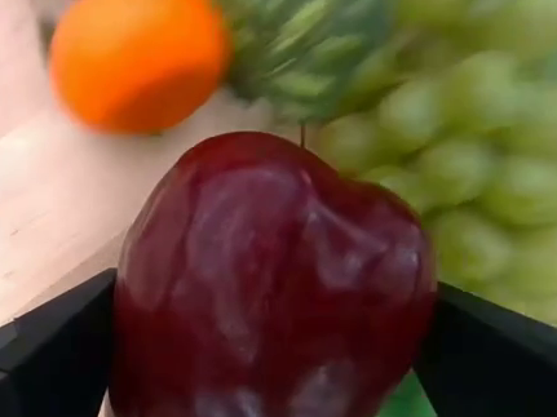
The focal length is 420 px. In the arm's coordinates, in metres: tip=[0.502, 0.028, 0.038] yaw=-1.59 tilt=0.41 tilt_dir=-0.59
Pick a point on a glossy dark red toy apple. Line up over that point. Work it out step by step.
Glossy dark red toy apple: at (273, 292)
Where the gripper would land: (256, 290)
Error right in the image ≈ -0.009 m (measured parallel to the ground, though from here the point appears right of the landing spot)
Error up in the image ≈ 0.007 m
Image right, in the arm's axes = (cos(yaw), sin(yaw)) = (cos(-1.59), sin(-1.59)) = (-0.019, -1.000)
Image up, in the arm's axes = (-sin(yaw), cos(yaw)) = (1.000, -0.019)
Move = error right · image right + error up · image up = -0.009 · (-0.019, -1.000) + 0.007 · (1.000, -0.019) = (0.007, 0.009) m
Goal = tip + move = (0.502, 0.028) + (0.007, 0.009) = (0.509, 0.037) m
Length of the move = √(0.007² + 0.009²) = 0.011 m
Lined up to begin with (within 0.02 m)? 0.011 < 0.02, so yes
